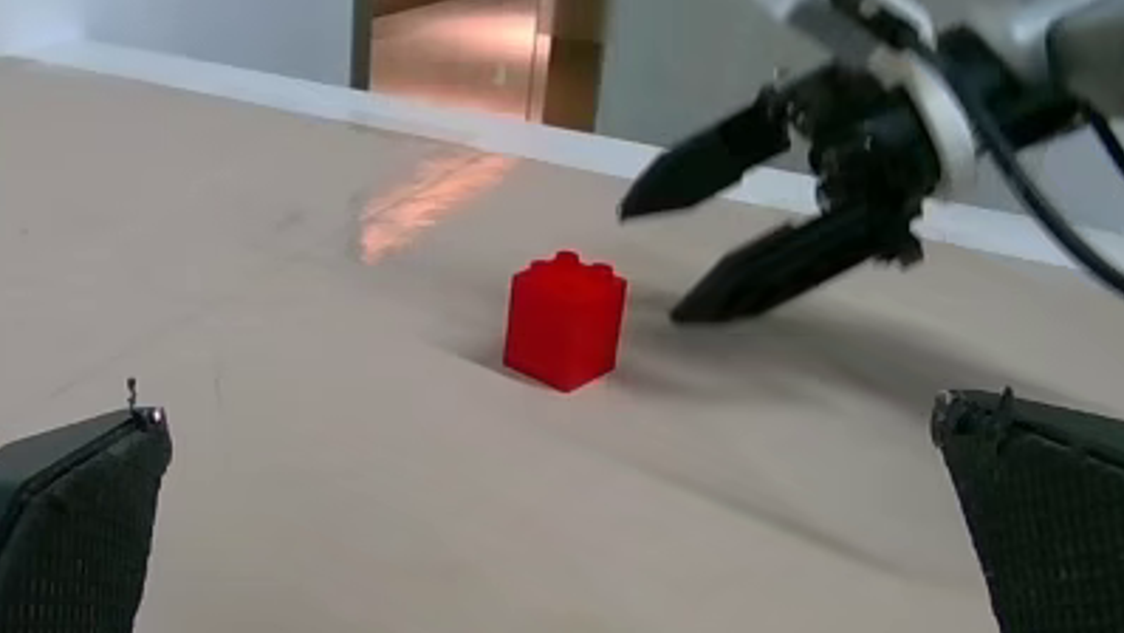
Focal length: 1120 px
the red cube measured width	4 centimeters.
